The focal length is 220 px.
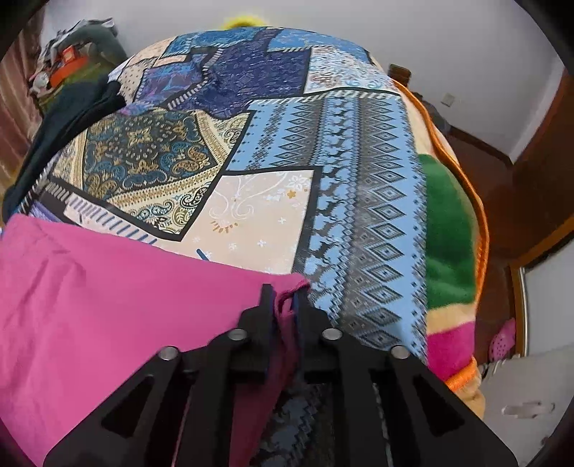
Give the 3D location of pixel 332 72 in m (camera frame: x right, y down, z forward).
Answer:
(0.072, -0.228, 0.238)

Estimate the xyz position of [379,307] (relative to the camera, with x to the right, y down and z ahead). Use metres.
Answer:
(0.056, 0.039, 0.112)

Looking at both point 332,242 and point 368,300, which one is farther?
point 332,242

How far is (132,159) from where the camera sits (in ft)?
0.61

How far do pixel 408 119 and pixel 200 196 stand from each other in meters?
0.22

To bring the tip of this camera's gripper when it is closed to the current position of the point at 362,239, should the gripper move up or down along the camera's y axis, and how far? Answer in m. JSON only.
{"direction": "up", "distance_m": 0.036}

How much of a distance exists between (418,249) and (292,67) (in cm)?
31.1

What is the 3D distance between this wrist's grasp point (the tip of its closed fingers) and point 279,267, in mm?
20

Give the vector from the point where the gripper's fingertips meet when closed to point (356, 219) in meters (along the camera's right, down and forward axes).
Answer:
(0.051, -0.049, 0.015)

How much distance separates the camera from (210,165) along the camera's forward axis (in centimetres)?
21.3

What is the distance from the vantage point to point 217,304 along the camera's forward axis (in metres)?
0.10

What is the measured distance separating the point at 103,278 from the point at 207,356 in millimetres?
107

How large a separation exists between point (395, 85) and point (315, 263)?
27.1 centimetres

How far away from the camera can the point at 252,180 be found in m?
0.18

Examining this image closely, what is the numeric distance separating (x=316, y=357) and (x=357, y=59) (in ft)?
1.34

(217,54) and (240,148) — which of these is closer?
(240,148)

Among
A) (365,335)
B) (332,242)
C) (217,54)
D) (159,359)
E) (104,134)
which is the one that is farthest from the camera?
(217,54)

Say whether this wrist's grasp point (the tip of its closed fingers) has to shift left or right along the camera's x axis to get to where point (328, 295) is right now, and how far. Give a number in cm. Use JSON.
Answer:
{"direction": "right", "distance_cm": 2.6}

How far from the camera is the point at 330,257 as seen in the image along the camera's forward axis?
13.5cm

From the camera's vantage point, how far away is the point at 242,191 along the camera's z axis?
0.587 feet

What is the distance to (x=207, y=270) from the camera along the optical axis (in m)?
0.12

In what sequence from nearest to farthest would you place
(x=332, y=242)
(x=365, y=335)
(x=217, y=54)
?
(x=365, y=335), (x=332, y=242), (x=217, y=54)

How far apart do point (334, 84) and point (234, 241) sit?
0.23 m

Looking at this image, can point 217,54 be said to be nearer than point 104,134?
No

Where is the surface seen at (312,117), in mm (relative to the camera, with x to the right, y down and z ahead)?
(35, -129, 211)

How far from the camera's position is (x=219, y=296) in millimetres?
108

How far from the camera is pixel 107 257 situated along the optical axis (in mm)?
124
